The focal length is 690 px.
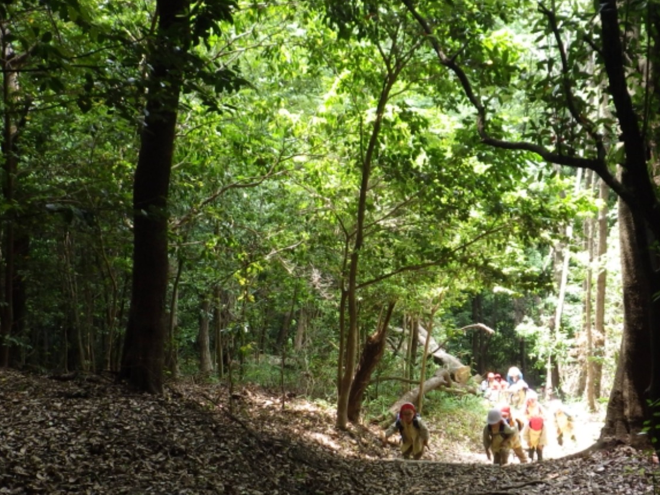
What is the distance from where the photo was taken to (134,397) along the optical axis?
7388 millimetres

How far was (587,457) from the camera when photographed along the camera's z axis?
788 centimetres

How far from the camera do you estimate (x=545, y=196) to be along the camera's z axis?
1007 cm

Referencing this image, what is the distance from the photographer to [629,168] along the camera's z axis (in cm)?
458

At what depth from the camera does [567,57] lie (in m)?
5.32

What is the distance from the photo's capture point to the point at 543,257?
27120mm

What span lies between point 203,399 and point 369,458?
2.61 m

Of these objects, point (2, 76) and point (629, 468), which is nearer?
point (629, 468)

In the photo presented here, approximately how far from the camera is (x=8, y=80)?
30.0ft

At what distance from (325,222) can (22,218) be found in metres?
8.14

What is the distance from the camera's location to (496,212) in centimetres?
965

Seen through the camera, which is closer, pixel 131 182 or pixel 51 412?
pixel 51 412

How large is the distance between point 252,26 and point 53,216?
408cm

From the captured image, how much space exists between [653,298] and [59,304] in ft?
32.6

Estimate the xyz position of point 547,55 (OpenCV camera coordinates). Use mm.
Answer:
(1684, -1484, 5264)

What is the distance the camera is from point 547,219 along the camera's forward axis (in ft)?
32.9

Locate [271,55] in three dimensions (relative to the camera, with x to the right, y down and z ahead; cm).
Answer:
(-80, -271, 1005)

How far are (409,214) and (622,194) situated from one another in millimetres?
6290

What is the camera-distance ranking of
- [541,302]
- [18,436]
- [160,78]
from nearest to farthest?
[160,78] < [18,436] < [541,302]

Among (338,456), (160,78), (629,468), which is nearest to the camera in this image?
(160,78)

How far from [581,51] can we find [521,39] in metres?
8.88

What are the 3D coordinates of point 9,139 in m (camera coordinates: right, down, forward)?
(-3.76, -1.26, 8.68)
